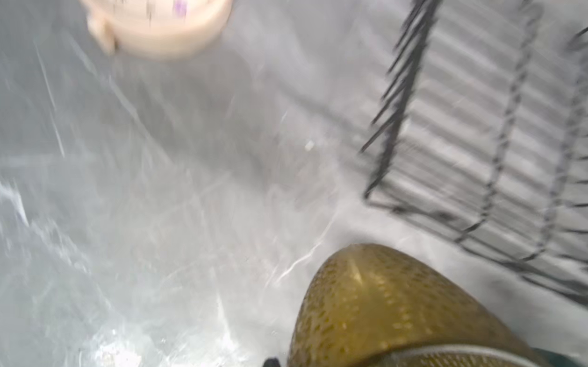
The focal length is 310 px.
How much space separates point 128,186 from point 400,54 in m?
0.276

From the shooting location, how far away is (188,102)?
0.266 m

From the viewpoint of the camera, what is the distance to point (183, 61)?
269 mm

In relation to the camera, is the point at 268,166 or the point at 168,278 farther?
the point at 268,166

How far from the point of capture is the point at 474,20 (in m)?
0.351

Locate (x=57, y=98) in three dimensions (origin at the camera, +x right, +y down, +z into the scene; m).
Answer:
(-0.182, -0.061, 0.242)

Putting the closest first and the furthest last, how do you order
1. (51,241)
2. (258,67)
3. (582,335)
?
(51,241)
(258,67)
(582,335)

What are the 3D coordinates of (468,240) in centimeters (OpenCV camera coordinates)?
(17.7, 5.5, 31.7)

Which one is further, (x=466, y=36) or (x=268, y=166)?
(x=466, y=36)

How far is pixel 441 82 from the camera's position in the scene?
1.080 ft

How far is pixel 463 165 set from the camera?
32.4cm

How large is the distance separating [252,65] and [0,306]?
10.11 inches

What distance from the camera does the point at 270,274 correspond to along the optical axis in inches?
10.44

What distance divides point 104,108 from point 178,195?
8.6 cm

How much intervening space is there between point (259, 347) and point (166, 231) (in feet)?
0.387

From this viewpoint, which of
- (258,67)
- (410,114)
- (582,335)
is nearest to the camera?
(258,67)

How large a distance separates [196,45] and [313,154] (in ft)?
0.430

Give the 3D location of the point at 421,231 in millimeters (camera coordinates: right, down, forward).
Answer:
(124, 45, 305)

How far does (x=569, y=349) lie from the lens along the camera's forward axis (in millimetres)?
335

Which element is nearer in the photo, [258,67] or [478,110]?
[258,67]

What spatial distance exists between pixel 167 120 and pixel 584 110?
0.459m

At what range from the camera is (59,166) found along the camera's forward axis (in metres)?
0.236

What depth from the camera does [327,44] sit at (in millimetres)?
304
